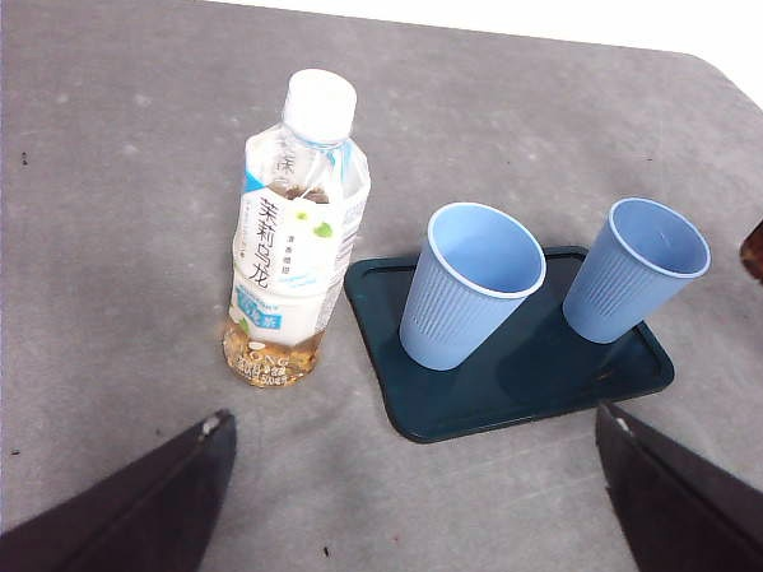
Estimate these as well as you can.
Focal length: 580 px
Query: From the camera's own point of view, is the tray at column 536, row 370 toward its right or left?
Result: right
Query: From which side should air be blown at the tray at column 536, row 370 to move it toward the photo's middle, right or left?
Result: right
